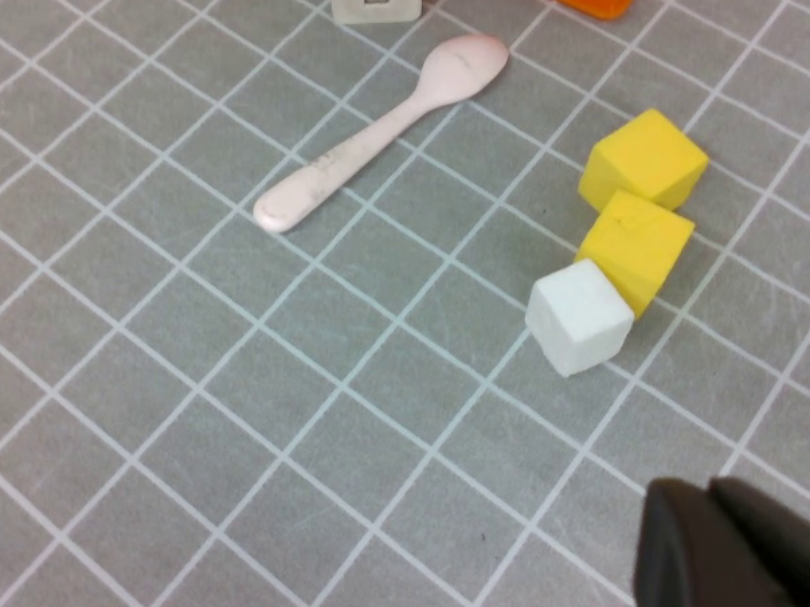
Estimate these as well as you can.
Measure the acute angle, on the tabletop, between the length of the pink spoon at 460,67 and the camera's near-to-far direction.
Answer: 38 deg
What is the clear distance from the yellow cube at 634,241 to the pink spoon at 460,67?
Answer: 96 mm
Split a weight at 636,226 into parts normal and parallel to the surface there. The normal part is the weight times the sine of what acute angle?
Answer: 89 deg
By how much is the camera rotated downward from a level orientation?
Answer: 66 deg
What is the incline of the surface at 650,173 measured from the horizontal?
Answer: 2 deg
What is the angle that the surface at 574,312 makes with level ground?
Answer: 2 deg
